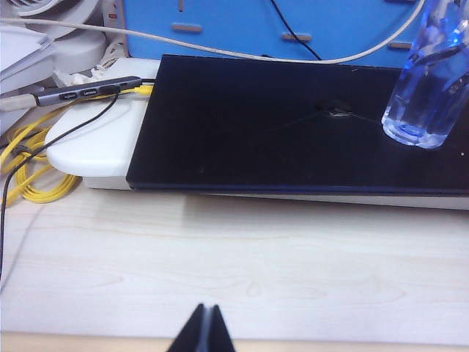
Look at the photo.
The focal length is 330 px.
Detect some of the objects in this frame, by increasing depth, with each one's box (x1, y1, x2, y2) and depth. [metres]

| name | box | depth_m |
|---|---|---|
| clear plastic bottle | [382, 0, 469, 149] | 0.264 |
| white plastic device | [46, 58, 469, 210] | 0.289 |
| black laptop | [127, 55, 469, 195] | 0.290 |
| white cable | [0, 94, 37, 112] | 0.315 |
| yellow cable | [0, 85, 153, 206] | 0.318 |
| white paper stack | [0, 25, 54, 134] | 0.418 |
| blue pegboard | [119, 0, 421, 67] | 0.464 |
| white plastic device | [53, 30, 106, 74] | 0.521 |

